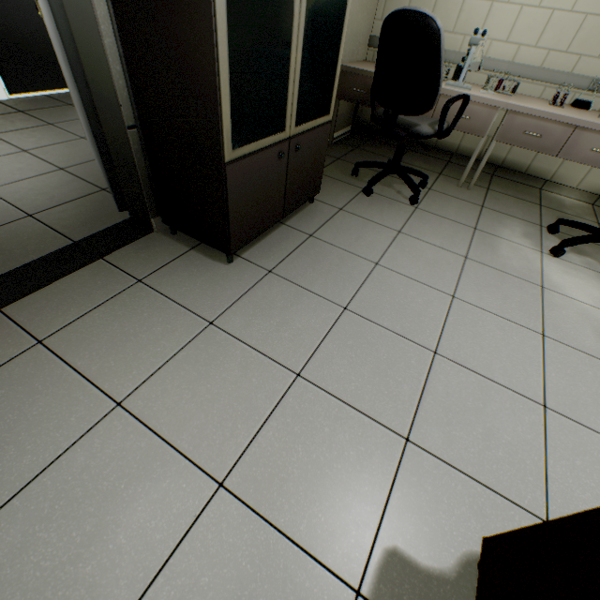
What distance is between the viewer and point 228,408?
3.87 feet

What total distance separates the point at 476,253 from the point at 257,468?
2.07 meters

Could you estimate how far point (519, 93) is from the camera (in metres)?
2.95

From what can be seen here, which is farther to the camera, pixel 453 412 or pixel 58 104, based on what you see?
pixel 58 104

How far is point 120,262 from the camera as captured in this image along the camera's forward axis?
1699mm

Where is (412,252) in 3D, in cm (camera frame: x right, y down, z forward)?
(79, -33, 211)

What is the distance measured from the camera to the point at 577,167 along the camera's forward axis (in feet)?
9.99

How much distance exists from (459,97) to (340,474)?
251cm

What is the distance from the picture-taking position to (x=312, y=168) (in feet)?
6.92

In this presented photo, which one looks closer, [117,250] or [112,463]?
[112,463]

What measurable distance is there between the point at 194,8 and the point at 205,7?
5cm

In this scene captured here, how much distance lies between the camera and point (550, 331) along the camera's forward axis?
1.70 meters

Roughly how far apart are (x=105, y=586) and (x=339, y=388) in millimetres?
933

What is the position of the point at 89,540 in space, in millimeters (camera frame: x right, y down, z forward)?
(-605, 692, 863)

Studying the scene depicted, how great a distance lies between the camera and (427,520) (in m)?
0.99

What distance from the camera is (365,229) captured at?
2262 millimetres

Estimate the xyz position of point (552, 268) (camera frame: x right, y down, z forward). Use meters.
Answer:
(1.83, -0.23, 2.17)

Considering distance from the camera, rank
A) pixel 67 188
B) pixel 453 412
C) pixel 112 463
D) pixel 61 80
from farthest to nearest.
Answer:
pixel 61 80 > pixel 67 188 > pixel 453 412 > pixel 112 463

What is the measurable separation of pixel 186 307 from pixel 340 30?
1.75 meters

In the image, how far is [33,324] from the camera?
1345mm

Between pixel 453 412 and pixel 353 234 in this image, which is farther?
pixel 353 234

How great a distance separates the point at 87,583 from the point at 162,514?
21cm

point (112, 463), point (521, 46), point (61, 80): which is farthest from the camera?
point (61, 80)
